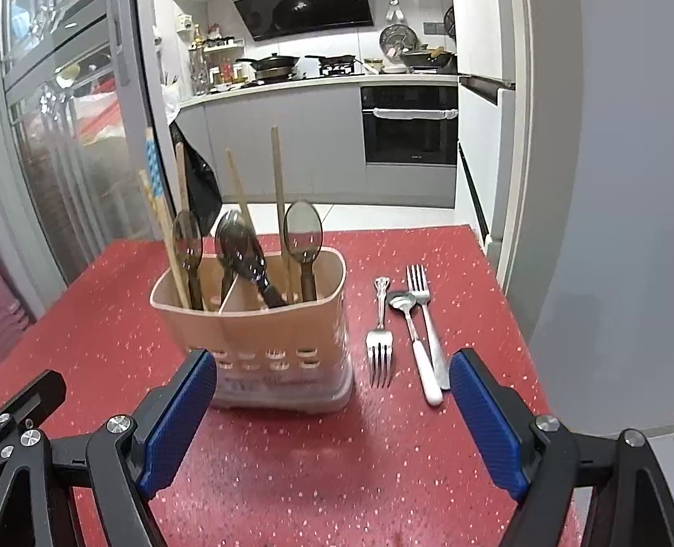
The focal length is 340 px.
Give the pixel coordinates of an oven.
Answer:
(410, 124)

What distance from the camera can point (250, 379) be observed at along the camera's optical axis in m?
0.28

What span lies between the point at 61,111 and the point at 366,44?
199.5cm

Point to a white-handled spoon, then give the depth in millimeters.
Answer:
[416,339], 363 millimeters

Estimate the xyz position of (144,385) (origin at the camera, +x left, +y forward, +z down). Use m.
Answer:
(0.221, 0.337, 0.131)

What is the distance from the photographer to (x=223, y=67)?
2.11m

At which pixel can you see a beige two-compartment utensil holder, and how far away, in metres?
(262, 334), 0.247 metres

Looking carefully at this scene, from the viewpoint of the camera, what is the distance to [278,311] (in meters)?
0.23

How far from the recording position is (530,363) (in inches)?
12.46

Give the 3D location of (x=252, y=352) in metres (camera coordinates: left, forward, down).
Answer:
(0.067, 0.261, 0.063)

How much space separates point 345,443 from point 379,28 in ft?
7.86

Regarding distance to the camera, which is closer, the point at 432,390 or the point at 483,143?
the point at 432,390

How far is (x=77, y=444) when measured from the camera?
0.07 metres

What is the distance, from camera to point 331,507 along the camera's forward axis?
0.23 meters

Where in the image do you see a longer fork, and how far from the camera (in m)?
(424, 311), 0.403 m

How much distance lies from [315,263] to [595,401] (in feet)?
2.29

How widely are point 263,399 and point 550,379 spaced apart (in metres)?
0.55

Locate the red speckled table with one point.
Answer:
[285, 484]

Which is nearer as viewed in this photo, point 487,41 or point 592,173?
point 592,173

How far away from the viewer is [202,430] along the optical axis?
29.0 centimetres

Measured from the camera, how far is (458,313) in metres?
0.40

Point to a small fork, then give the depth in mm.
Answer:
(379, 336), 357 mm
